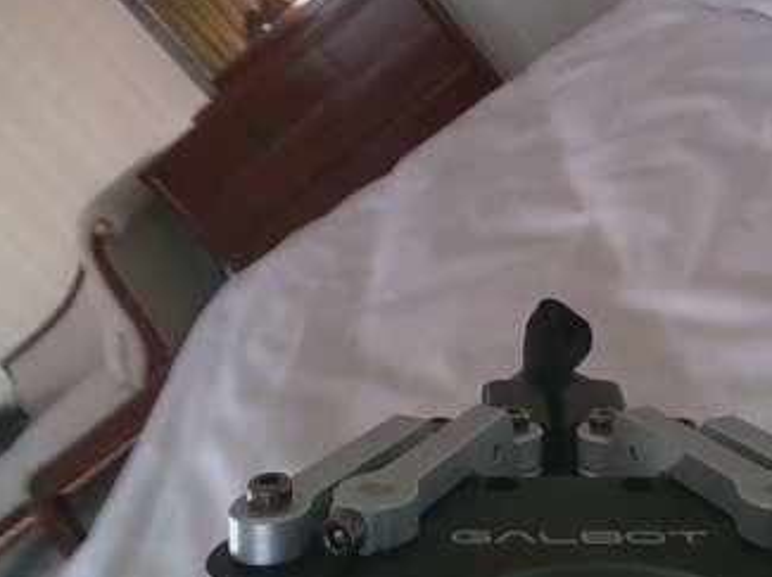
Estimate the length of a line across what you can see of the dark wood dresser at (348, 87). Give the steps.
Physical size ≈ 112.5 cm
Edge pixels: (186, 212), (446, 12)
Size in pixels = sqrt((446 - 186)^2 + (212 - 12)^2) = 328 px
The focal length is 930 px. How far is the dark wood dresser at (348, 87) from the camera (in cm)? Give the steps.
Depth = focal length * physical size / size in pixels = 930 * 112.5 / 328 = 319.0 cm
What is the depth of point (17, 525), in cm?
315.6
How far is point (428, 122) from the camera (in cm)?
313.8
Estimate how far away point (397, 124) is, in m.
3.142
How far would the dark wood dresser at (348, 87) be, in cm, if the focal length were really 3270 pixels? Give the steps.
Depth = focal length * physical size / size in pixels = 3270 * 112.5 / 328 = 1121.6 cm
